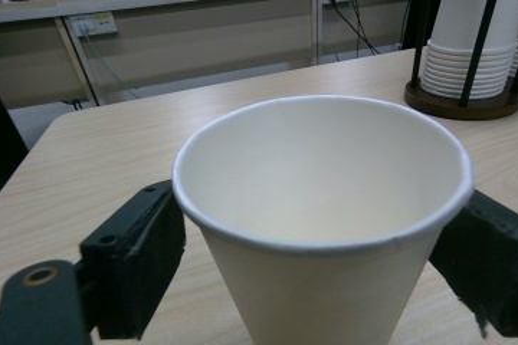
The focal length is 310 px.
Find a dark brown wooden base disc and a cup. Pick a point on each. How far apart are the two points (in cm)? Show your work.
Dark brown wooden base disc: at (491, 108), depth: about 27.7 cm
Cup: at (323, 180), depth: about 10.7 cm
Offset in the image plane: about 18.5 cm
Depth offset = 27.7 - 10.7 = 17.0 cm
Distance = sqrt(offset in the image plane^2 + depth offset^2) = sqrt(18.5^2 + 17.0^2) = 25.1 cm
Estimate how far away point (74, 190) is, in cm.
23.7
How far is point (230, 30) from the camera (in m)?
1.536
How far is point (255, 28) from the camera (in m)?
1.569
